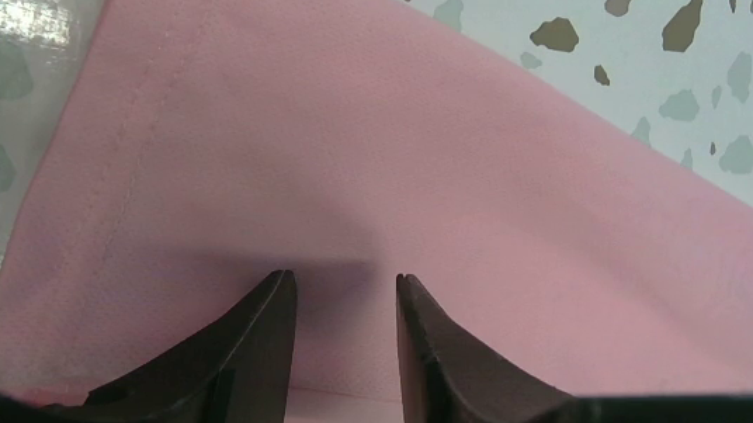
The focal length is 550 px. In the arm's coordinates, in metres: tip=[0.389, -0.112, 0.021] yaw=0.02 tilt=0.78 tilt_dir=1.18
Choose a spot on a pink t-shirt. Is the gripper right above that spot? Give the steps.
Pink t-shirt: at (378, 135)
Spot straight below the gripper: (332, 274)
Error right in the image ≈ 0.014 m
Error up in the image ≈ 0.040 m
Image right, in the arm's axes = (cos(yaw), sin(yaw)) = (cos(0.02), sin(0.02)) = (1.000, 0.020)
Image up, in the arm's axes = (-sin(yaw), cos(yaw)) = (-0.020, 1.000)
Move = error right · image right + error up · image up = 0.014 · (1.000, 0.020) + 0.040 · (-0.020, 1.000) = (0.013, 0.040) m
Target = tip + move = (0.389, -0.112) + (0.013, 0.040) = (0.402, -0.072) m
Distance to move = √(0.013² + 0.040²) = 0.042 m
Lined up (within 0.02 m)? 0.042 ≥ 0.02, so no
